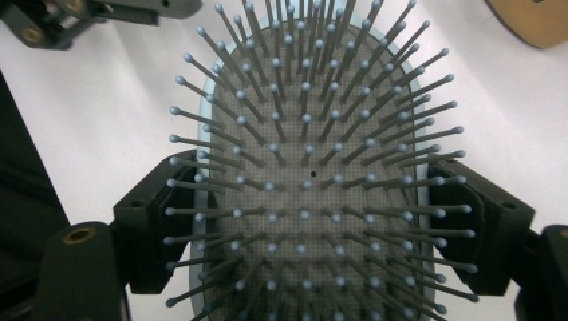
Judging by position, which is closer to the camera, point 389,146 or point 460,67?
point 389,146

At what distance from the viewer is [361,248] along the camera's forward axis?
3.03 inches

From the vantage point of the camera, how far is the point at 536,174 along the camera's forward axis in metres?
0.16

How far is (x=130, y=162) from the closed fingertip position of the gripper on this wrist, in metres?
0.12

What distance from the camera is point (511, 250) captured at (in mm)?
66

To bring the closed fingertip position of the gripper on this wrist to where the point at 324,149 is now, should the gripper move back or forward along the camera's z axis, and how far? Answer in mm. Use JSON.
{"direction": "back", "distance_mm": 30}

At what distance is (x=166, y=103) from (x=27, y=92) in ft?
0.31

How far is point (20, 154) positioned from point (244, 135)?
252mm

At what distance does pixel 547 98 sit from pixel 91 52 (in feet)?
0.91

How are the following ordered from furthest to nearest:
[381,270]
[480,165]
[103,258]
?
[480,165]
[381,270]
[103,258]

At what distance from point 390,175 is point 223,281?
0.05m

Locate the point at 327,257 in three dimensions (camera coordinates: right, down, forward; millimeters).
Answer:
(11, 25, 75)

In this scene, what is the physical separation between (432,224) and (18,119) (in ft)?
0.99

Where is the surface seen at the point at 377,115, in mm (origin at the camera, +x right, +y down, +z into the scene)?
(27, -13, 85)

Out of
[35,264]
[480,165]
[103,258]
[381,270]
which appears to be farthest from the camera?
[35,264]

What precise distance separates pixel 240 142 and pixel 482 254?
6.5cm

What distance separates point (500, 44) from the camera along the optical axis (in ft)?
0.56

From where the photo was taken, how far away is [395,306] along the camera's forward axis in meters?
0.07

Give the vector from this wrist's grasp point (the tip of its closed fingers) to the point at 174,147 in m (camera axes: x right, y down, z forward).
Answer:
(-0.075, -0.014, 0.063)

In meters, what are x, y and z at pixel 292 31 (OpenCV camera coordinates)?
(0.003, -0.036, 0.081)

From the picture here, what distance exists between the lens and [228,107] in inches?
3.23

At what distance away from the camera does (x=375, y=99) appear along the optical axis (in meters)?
0.09

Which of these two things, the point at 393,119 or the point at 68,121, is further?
the point at 68,121

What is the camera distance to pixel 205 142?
7.8 cm

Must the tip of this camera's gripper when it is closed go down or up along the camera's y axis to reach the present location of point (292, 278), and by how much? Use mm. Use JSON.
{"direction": "down", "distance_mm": 24}

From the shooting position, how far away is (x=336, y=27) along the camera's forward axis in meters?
0.08
